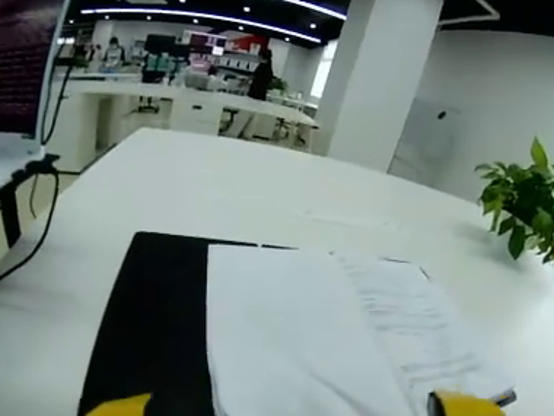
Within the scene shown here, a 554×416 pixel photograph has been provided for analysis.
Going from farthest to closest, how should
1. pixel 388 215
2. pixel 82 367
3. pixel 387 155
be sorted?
1. pixel 387 155
2. pixel 388 215
3. pixel 82 367

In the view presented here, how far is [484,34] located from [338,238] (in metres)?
3.828

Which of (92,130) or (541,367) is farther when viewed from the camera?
(92,130)

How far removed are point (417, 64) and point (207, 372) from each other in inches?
128.96

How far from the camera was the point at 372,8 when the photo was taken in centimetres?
236.9

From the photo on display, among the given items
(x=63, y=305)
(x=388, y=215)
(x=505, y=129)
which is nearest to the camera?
(x=63, y=305)

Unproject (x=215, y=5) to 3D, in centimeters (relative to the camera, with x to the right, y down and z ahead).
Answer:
(-137.1, -446.2, 553.0)

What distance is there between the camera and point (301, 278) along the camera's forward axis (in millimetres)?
399

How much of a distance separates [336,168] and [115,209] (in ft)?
2.564

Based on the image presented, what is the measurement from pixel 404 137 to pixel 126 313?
13.389ft

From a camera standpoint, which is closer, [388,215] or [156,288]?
[156,288]

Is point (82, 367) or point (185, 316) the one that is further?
point (185, 316)

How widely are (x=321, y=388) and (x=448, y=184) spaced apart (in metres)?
3.291

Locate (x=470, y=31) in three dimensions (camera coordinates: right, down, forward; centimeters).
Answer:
(233.0, -236.5, 284.3)

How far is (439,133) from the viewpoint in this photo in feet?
10.435

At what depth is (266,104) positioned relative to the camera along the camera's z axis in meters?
2.985

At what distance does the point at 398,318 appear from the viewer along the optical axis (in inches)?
13.96

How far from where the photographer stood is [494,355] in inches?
12.99

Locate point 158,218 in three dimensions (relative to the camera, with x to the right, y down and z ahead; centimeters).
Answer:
(-19.0, 1.2, 46.8)

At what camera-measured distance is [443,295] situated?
1.460ft

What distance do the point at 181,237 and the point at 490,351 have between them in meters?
0.497

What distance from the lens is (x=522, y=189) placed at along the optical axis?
71.3 centimetres

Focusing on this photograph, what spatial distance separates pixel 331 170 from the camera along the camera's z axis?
1035mm
